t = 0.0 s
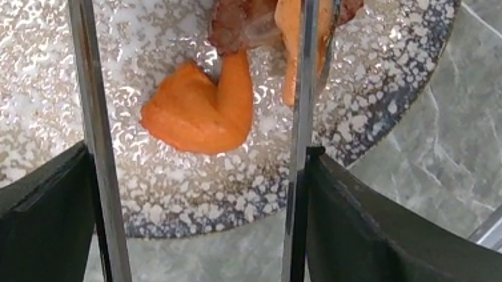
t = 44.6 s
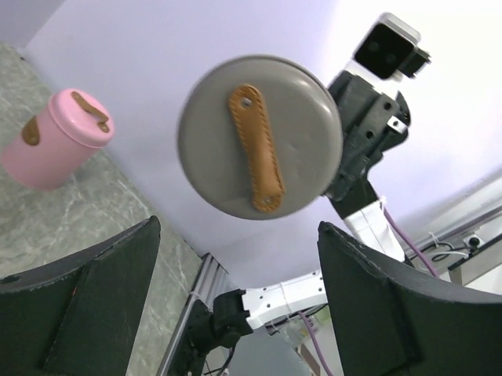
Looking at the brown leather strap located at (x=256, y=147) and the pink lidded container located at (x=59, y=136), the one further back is the pink lidded container.
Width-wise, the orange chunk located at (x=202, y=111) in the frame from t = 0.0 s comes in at 5.2 cm.
